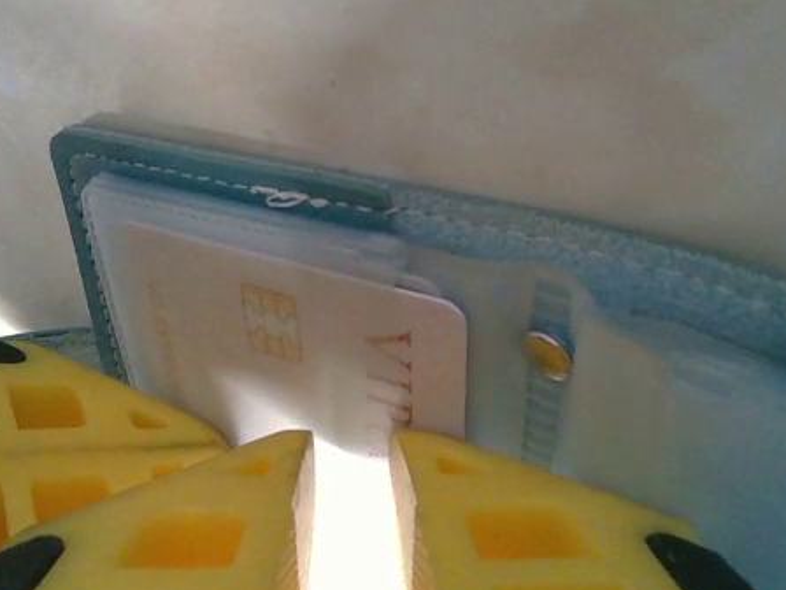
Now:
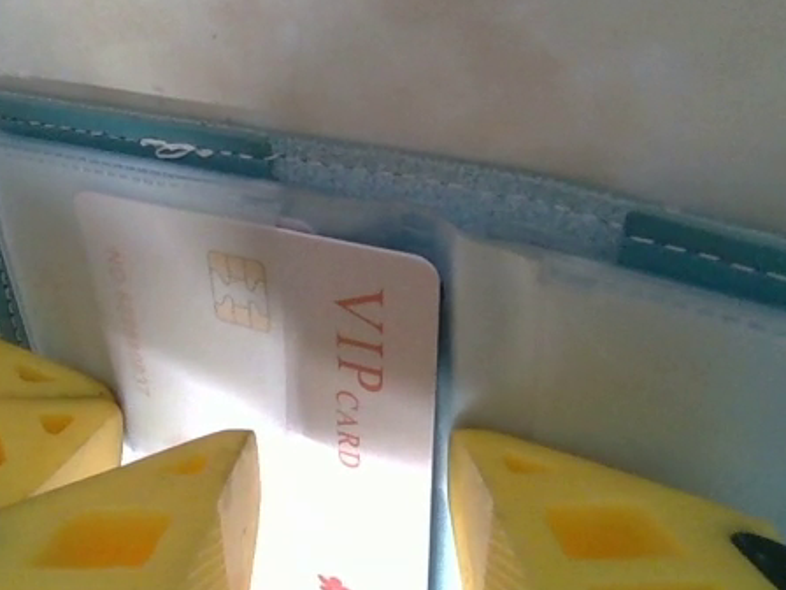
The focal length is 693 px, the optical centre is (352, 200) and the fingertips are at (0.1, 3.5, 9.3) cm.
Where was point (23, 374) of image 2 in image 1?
[135, 420]
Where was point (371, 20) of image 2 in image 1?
[509, 71]
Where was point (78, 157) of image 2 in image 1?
[184, 202]
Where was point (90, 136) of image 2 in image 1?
[197, 180]
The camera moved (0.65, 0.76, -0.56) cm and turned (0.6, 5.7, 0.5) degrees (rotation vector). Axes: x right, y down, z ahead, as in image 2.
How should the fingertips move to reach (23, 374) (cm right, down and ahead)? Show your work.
Match in image 1: (135, 420)
Lens distortion: small
Without the rotation = (135, 420) rotated by (-0.6, -5.7, -0.5) degrees = (58, 439)
Shift in y = 439 - 374 = 65 px
Pixels from centre = 439 - 200 = 239 px
Depth = (focal length * move down - pixels from centre * move ahead) / shift = (693 * 0.76 - 239 * (-0.56)) / 65 = (526.68 - (-133.84)) / 65 = 660.52 / 65 = 10.2 cm
Right of the camera = (x - centre x) * depth / focal length = (23 - 352) * 10.2 / 693 = -4.8 cm
Down from the camera = (y - centre y) * depth / focal length = (374 - 200) * 10.2 / 693 = 2.6 cm
From the fingertips = (right, down, depth) - fingertips = (-4.8, 2.6, 10.2) - (0.1, 3.5, 9.3) = (-4.9, -0.9, 0.9) cm
Between the fingers? maybe
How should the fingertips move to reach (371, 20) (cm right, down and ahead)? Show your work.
Match in image 1: (509, 71)
Lens distortion: small
Without the rotation = (509, 71) rotated by (-0.6, -5.7, -0.5) degrees = (437, 80)
Shift in x = 437 - 371 = 66 px
Pixels from centre = 437 - 352 = 85 px
Depth = (focal length * move right - pixels from centre * move ahead) / shift = (693 * 0.65 - 85 * (-0.56)) / 66 = (450.45 - (-47.6)) / 66 = 498.05 / 66 = 7.5 cm
Right of the camera = (x - centre x) * depth / focal length = (371 - 352) * 7.5 / 693 = 0.2 cm
Down from the camera = (y - centre y) * depth / focal length = (20 - 200) * 7.5 / 693 = -1.9 cm
From the fingertips = (right, down, depth) - fingertips = (0.2, -1.9, 7.5) - (0.1, 3.5, 9.3) = (0.1, -5.4, -1.8) cm
Between the fingers? no
